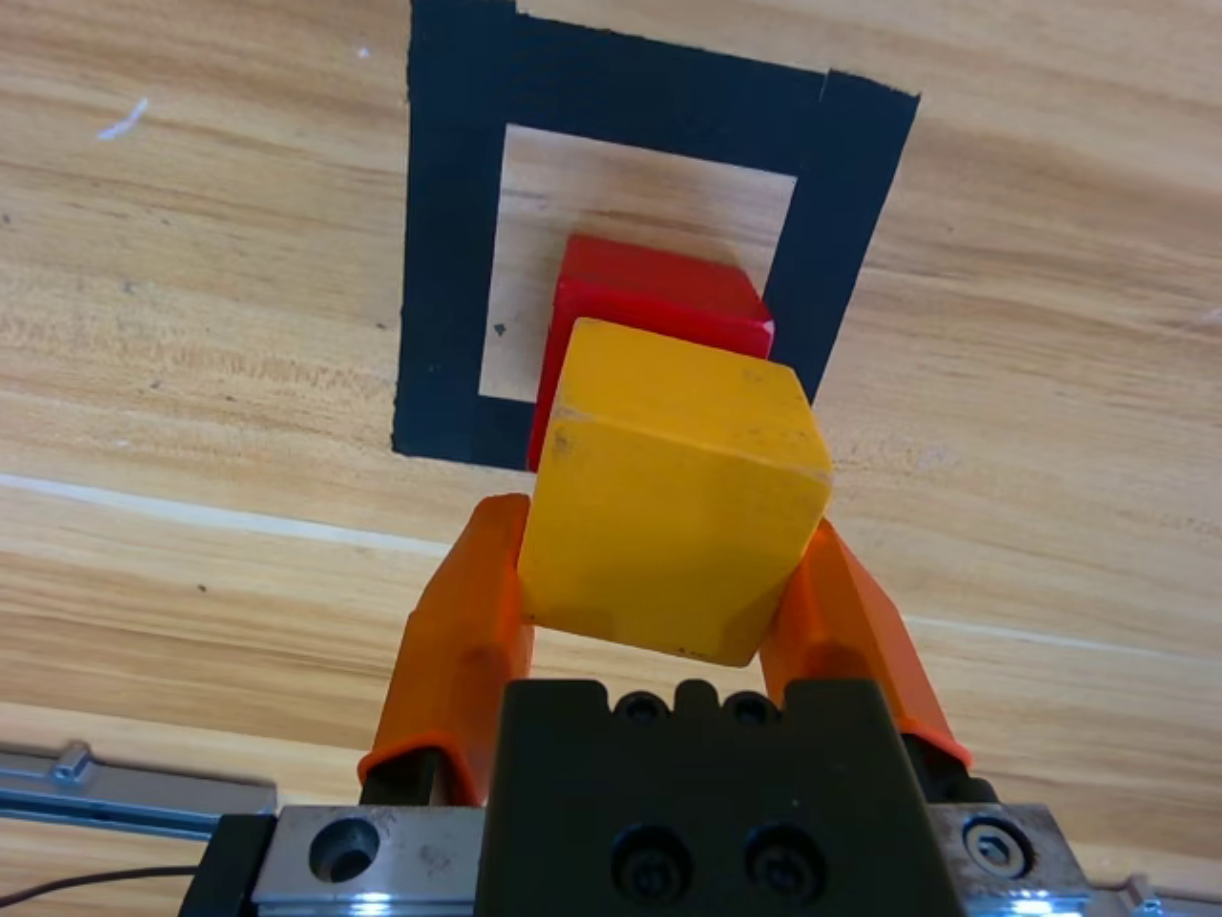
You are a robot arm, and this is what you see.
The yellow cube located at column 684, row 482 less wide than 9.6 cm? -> Yes
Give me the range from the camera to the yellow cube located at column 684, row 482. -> Approximately 11.0 cm.
